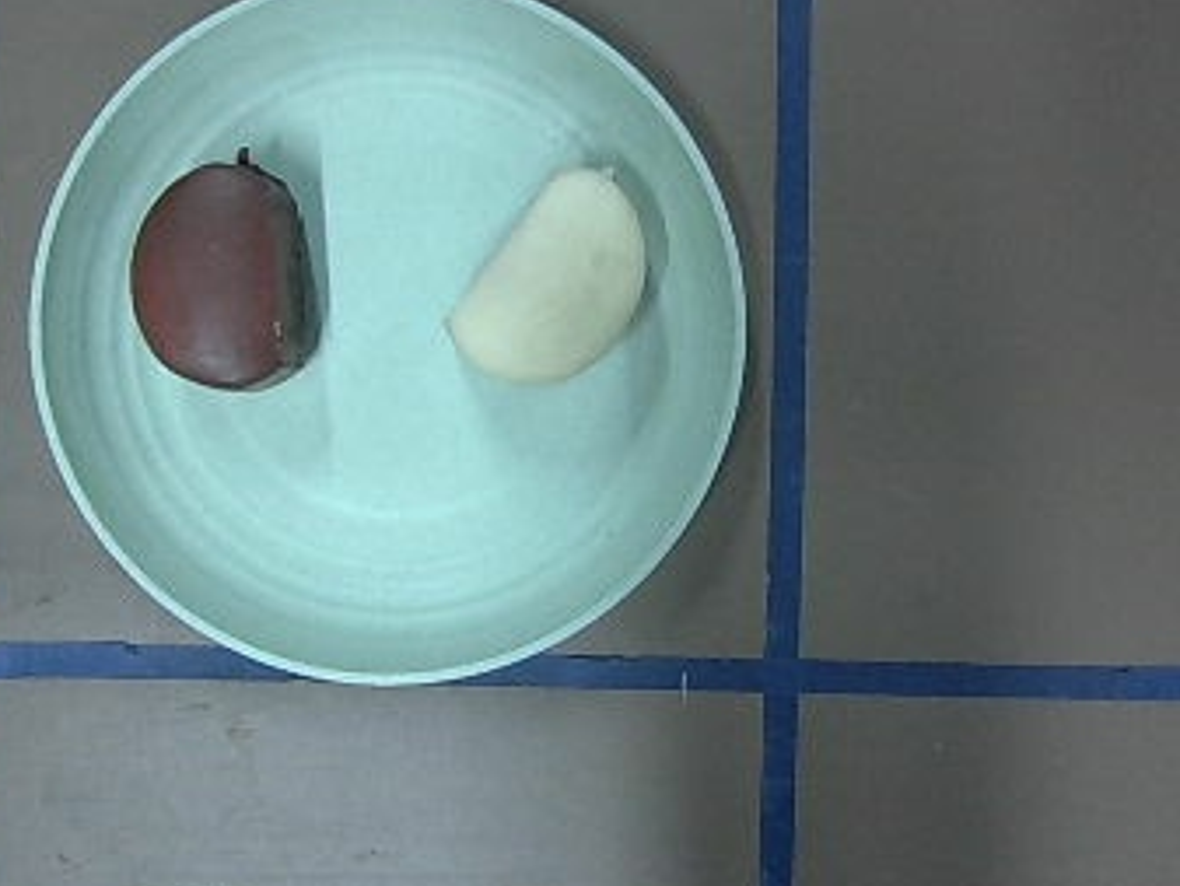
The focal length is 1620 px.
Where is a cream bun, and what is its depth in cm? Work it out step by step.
Position in the image: (551, 281)
Edge pixels: (497, 375), (629, 202)
Span in the image = sqrt((629 - 497)^2 + (375 - 202)^2) = 218 px
Real span: about 6.0 cm
Distance = focal length * real span / span in the image = 1620 * 6.0 / 218 = 44.6 cm
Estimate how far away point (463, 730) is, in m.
0.481
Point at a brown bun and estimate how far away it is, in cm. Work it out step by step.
Position in the image: (225, 274)
Edge pixels: (187, 172), (259, 388)
Span in the image = sqrt((259 - 187)^2 + (388 - 172)^2) = 228 px
Real span: about 6.2 cm
Distance = focal length * real span / span in the image = 1620 * 6.2 / 228 = 44.1 cm
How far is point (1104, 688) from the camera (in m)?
0.479
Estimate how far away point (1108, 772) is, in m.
0.479
